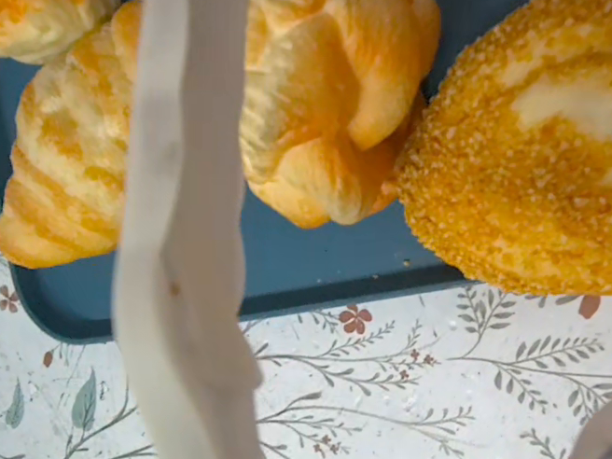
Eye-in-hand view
The distance from the camera to the surface at (x=569, y=6) is 18.4 centimeters.
The distance from the camera to the surface at (x=518, y=257) is 19.9 centimeters.
The distance from the camera to the surface at (x=313, y=87) is 19.6 centimeters.
